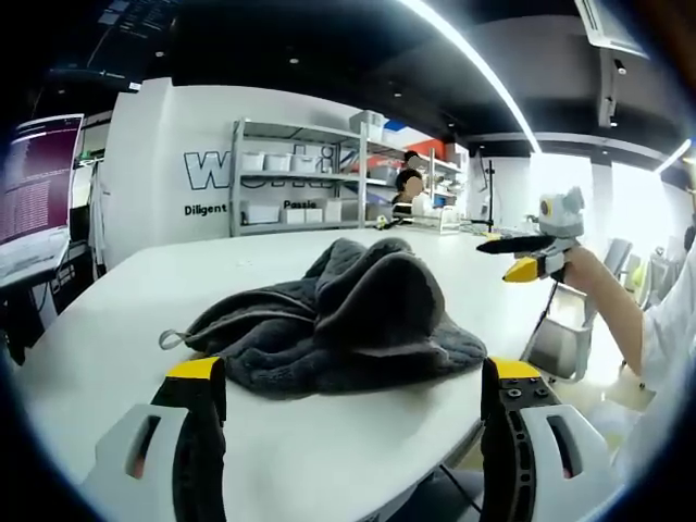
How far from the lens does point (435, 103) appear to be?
3.19 metres

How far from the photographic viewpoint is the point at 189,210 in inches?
84.65

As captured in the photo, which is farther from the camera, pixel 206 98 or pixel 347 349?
pixel 206 98

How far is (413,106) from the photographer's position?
3305mm

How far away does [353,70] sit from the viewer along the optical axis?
7.447 feet

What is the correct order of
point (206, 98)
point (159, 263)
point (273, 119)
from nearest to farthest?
point (159, 263) → point (206, 98) → point (273, 119)

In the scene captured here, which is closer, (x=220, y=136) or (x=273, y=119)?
(x=220, y=136)

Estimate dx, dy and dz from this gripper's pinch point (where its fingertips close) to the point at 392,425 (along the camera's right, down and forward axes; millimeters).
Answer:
(31, 67, 8)

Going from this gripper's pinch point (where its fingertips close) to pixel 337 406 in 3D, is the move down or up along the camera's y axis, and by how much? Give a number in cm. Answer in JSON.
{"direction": "down", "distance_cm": 6.2}

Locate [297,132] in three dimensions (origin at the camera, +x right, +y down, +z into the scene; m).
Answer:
(-0.662, -1.548, 2.415)

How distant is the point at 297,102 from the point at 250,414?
345.9cm

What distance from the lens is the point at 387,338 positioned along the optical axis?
0.588 feet

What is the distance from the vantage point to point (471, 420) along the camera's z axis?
4.94 inches

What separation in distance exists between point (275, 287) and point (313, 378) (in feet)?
0.40

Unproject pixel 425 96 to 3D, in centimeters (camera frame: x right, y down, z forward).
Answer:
(122.0, -273.7, 298.0)

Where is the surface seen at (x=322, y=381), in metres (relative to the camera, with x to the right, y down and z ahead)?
(-0.024, 0.098, 0.169)

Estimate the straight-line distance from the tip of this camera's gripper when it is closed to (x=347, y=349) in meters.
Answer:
0.07

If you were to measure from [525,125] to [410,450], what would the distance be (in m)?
4.61

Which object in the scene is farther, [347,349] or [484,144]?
[484,144]

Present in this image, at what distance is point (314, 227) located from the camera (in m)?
2.75

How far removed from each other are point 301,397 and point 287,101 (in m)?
3.40

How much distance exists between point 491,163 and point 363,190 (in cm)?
154.5

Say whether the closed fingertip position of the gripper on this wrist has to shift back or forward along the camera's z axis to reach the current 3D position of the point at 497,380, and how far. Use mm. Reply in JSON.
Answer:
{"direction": "back", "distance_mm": 48}

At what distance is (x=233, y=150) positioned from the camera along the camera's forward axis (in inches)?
88.79

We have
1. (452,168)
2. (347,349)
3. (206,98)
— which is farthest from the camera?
(452,168)

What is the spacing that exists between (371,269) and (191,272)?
0.51m

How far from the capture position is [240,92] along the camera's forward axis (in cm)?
211.5
